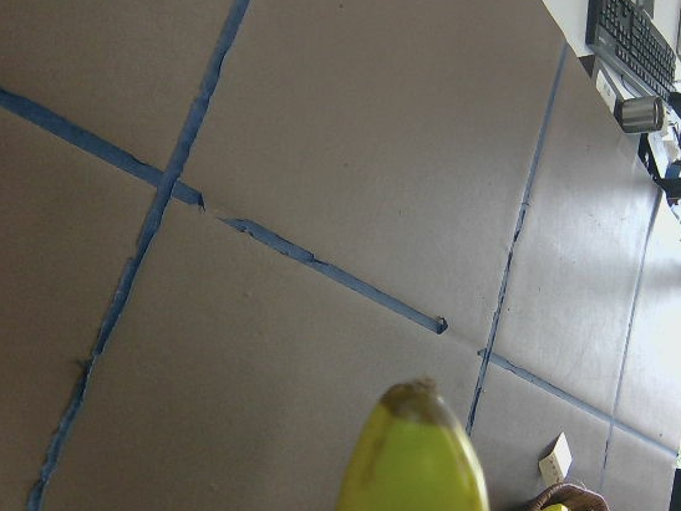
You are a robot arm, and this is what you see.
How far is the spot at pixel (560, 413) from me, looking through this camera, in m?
Close to 0.737 meters.
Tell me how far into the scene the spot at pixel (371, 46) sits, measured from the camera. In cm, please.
Depth: 45.4 centimeters.
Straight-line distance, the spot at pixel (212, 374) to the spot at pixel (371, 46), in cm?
That's roughly 27.7 centimeters.
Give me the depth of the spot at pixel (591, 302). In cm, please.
78.8 centimeters from the camera.
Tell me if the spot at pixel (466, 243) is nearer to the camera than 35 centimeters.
Nope.
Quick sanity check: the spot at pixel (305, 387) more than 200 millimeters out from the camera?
Yep.
